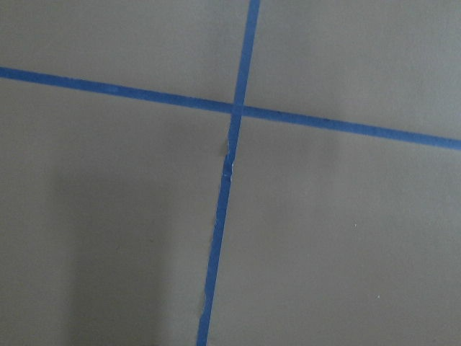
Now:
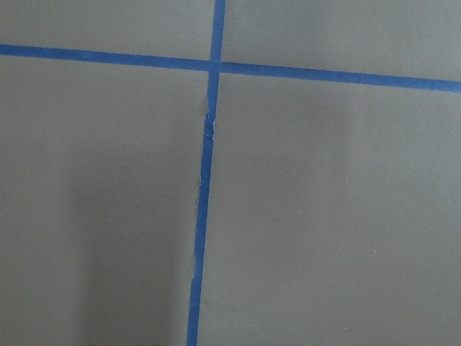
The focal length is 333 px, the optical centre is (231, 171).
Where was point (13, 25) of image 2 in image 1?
[39, 53]
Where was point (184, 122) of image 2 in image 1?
[203, 162]
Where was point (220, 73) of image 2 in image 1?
[242, 117]
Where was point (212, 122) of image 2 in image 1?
[231, 163]
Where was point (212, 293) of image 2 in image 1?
[220, 330]
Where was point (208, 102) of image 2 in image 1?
[228, 144]
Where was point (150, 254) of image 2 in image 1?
[161, 289]
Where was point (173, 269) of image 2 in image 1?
[183, 305]
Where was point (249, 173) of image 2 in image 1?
[263, 215]
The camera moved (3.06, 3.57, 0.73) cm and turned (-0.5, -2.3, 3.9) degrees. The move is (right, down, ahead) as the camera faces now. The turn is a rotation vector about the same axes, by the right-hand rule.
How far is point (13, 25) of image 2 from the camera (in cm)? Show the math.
In image 1: (39, 53)
Lens distortion: small
Without the rotation = (39, 53) rotated by (0.5, 2.3, -3.9) degrees = (48, 65)
Parallax in y = 65 − 25 = 40 px
Pixels from centre = 65 − 171 = -106 px
Depth = (focal length × move down − pixels from centre × move ahead) / parallax = (333 × 3.57 − (-106) × 0.73) / 40 = (1188.81 − (-77.38)) / 40 = 1266.19 / 40 = 31.7 cm
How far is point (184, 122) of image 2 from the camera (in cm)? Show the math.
In image 1: (203, 162)
Lens distortion: small
Without the rotation = (203, 162) rotated by (0.5, 2.3, -3.9) degrees = (216, 161)
Parallax in y = 161 − 122 = 39 px
Pixels from centre = 161 − 171 = -10 px
Depth = (focal length × move down − pixels from centre × move ahead) / parallax = (333 × 3.57 − (-10) × 0.73) / 39 = (1188.81 − (-7.3)) / 39 = 1196.11 / 39 = 30.7 cm
